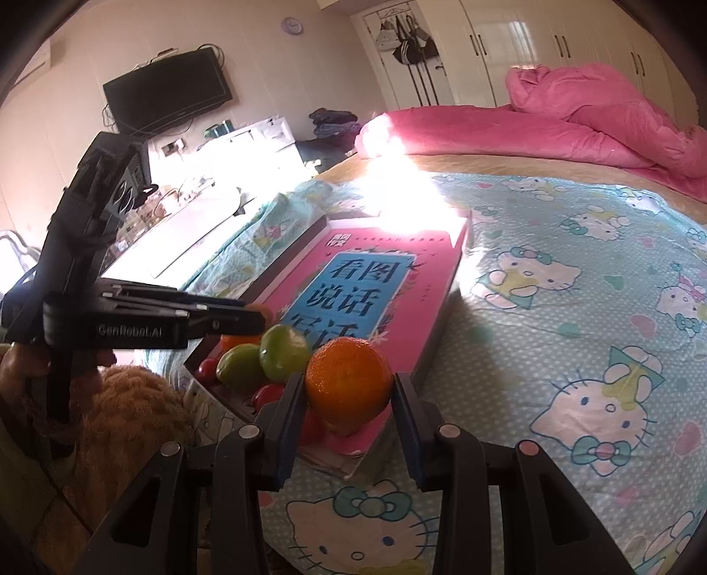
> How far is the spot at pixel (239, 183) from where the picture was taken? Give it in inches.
50 inches
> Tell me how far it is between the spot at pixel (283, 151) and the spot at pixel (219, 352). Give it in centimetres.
151 centimetres
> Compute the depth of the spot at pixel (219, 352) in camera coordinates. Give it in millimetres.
279 millimetres
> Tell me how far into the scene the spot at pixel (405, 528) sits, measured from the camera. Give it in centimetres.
12 centimetres
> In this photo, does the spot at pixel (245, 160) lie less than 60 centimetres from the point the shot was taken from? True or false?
false
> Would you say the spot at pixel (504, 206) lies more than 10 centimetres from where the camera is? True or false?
true
